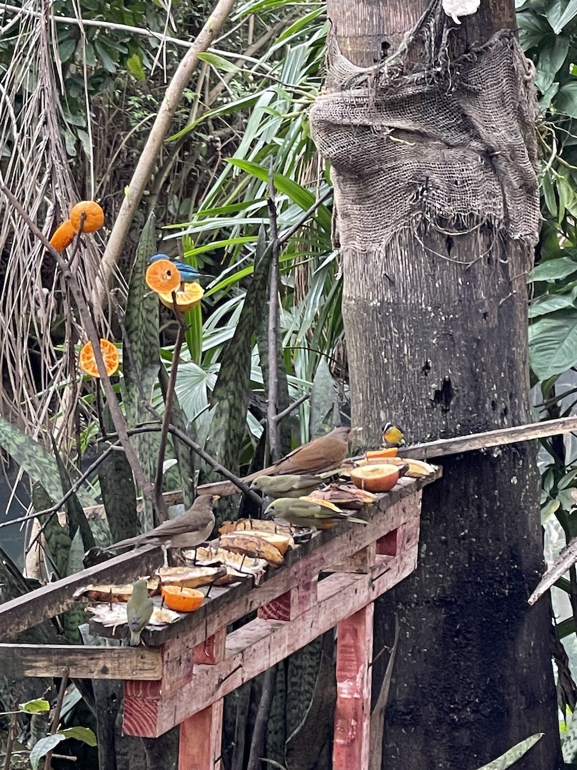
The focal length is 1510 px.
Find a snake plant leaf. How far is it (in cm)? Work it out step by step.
Location: (142, 357)
Edge pixels: (145, 530), (151, 213)
Size in pixels = sqrt((151 - 145)^2 + (530 - 213)^2) = 317 px
Real size: about 69.2 cm
Distance from the camera = focal length * real size / size in pixels = 1510 * 69.2 / 317 = 329.6 cm
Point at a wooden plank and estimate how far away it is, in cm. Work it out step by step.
Location: (287, 574)
Edge pixels: (93, 633), (419, 500)
Size in pixels = sqrt((419 - 93)^2 + (633 - 500)^2) = 352 px
Real size: about 60.1 cm
Distance from the camera = focal length * real size / size in pixels = 1510 * 60.1 / 352 = 257.8 cm
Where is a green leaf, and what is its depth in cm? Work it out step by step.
Location: (239, 367)
Edge pixels: (220, 462), (262, 228)
Size in pixels = sqrt((262 - 220)^2 + (462 - 228)^2) = 238 px
Real size: about 50.8 cm
Distance from the camera = focal length * real size / size in pixels = 1510 * 50.8 / 238 = 322.3 cm
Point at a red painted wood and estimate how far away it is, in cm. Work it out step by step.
Location: (282, 636)
Edge pixels: (132, 733), (416, 546)
Size in pixels = sqrt((416 - 132)^2 + (733 - 546)^2) = 340 px
Real size: about 58.7 cm
Distance from the camera = focal length * real size / size in pixels = 1510 * 58.7 / 340 = 260.7 cm
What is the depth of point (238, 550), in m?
2.494
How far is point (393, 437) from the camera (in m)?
3.258
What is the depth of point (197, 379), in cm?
404.6
